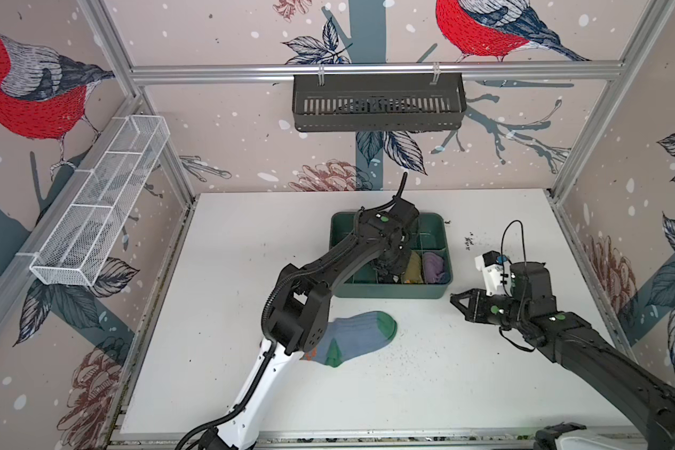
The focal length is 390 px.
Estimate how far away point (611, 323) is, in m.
0.995
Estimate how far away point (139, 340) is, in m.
0.976
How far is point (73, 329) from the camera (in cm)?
78.1
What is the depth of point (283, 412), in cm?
83.8
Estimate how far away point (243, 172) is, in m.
1.203
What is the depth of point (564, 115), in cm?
105.8
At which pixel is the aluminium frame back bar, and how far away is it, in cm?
(611, 73), 91.9 cm
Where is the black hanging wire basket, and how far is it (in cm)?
(337, 106), 107.3 cm
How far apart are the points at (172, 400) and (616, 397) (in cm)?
81.5
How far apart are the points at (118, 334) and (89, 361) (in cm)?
9.5
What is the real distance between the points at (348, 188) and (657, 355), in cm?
89.3
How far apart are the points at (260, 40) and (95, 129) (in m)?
0.417
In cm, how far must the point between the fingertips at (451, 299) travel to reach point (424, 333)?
13.1
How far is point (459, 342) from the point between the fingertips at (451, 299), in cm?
13.4
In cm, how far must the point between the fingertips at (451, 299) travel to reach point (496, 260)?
13.8
